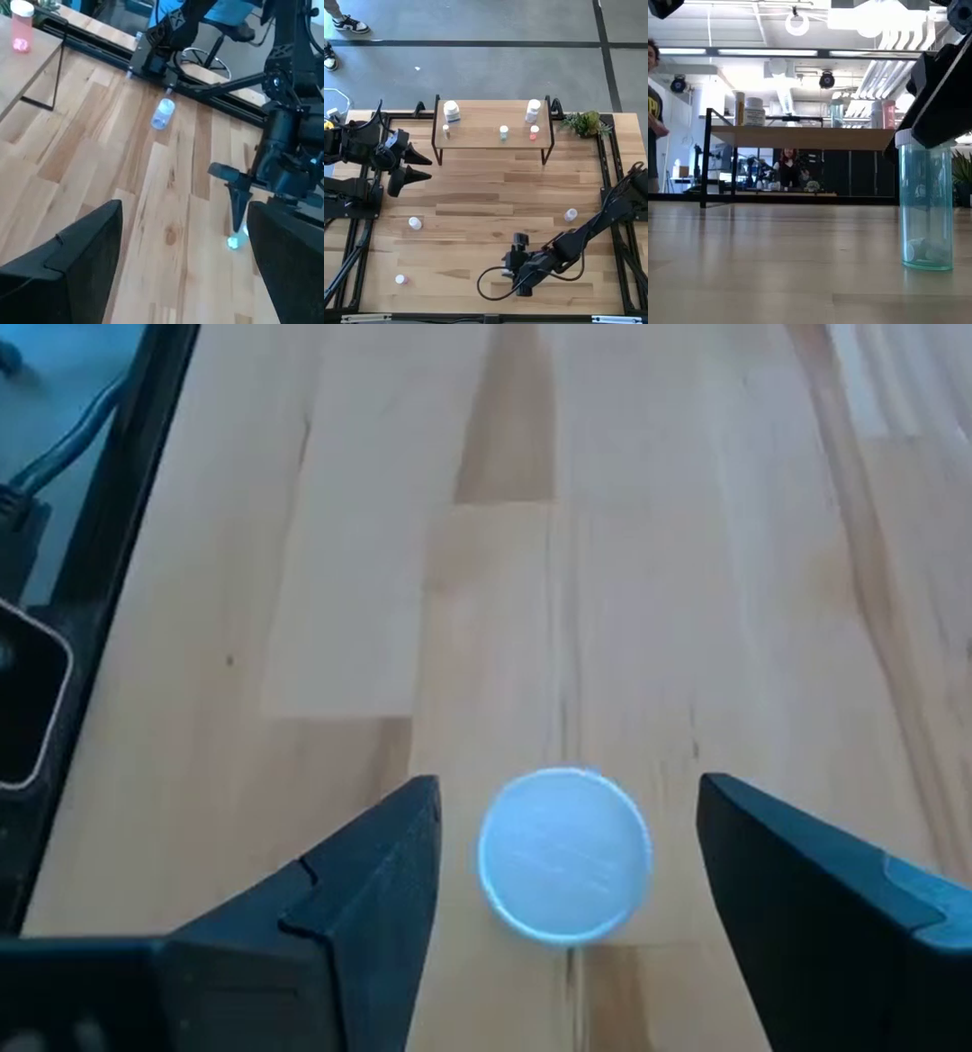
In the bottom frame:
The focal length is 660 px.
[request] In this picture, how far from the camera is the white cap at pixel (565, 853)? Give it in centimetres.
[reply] Around 10.1 centimetres.
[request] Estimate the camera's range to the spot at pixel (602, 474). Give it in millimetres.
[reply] Around 201 millimetres.
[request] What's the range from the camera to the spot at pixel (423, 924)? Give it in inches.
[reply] Around 3.6 inches.
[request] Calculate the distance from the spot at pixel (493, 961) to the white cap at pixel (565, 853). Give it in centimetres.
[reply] Around 6.2 centimetres.
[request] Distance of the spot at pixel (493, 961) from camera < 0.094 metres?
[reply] Nope.
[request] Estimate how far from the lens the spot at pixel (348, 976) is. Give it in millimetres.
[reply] Around 63 millimetres.
